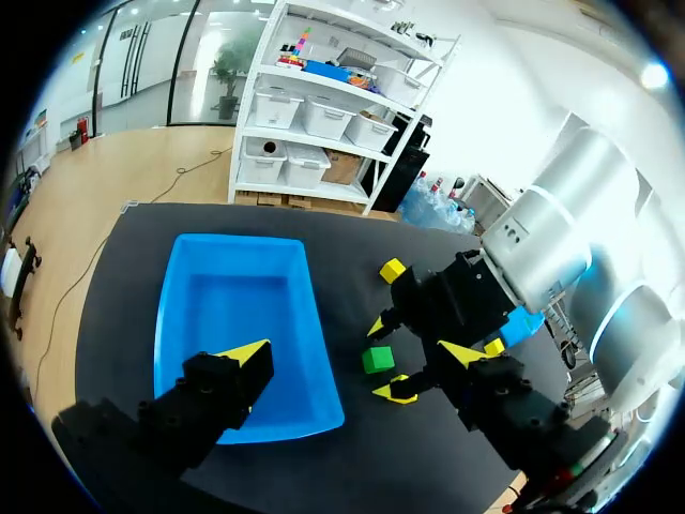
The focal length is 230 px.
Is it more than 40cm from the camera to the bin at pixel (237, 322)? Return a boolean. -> False
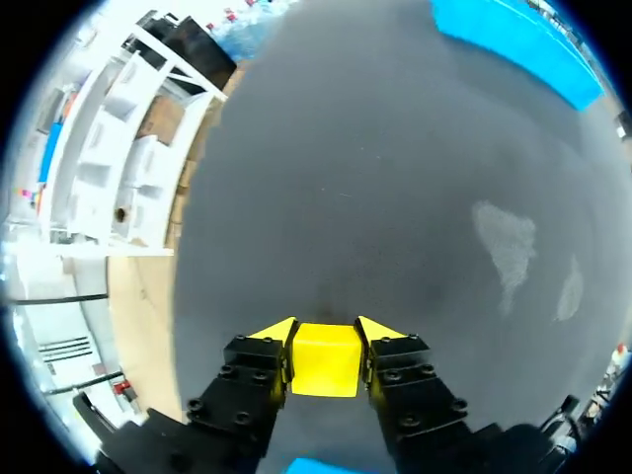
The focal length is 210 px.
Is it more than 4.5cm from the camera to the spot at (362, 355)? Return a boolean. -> True
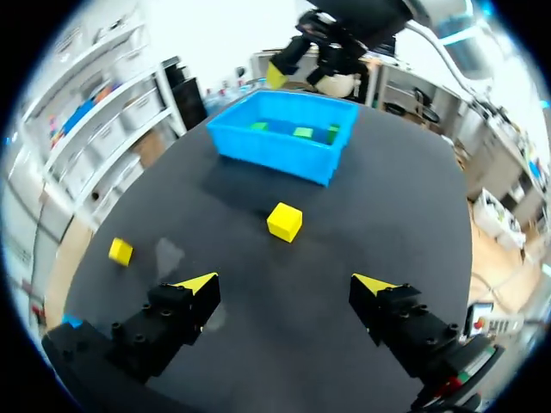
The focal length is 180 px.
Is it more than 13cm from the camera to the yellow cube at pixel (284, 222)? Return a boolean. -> True
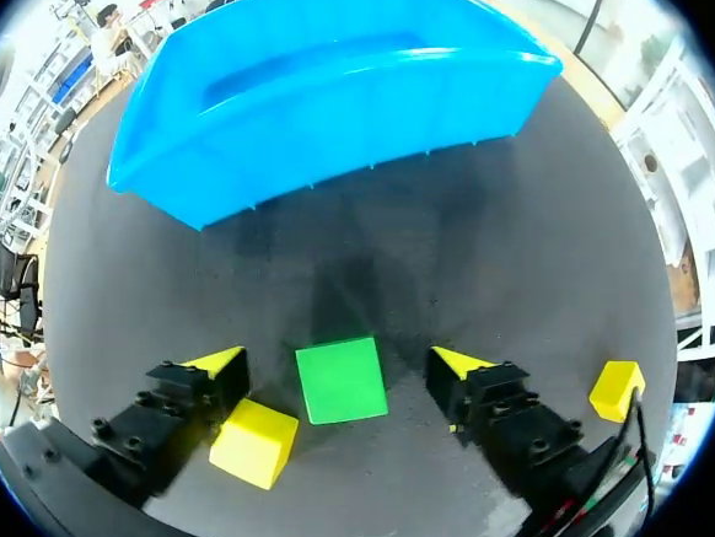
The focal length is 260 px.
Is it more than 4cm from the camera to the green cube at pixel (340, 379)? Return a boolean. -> True
